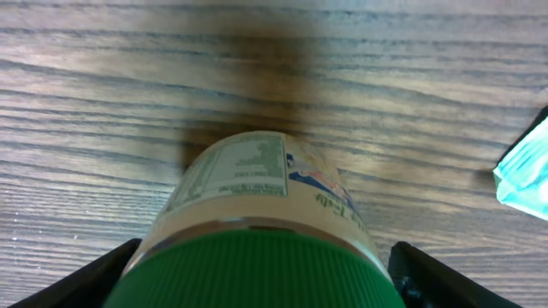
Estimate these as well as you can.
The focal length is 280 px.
**fingertips—the jar at (248,185) distance in millimetres? Roughly is fine.**
36 mm

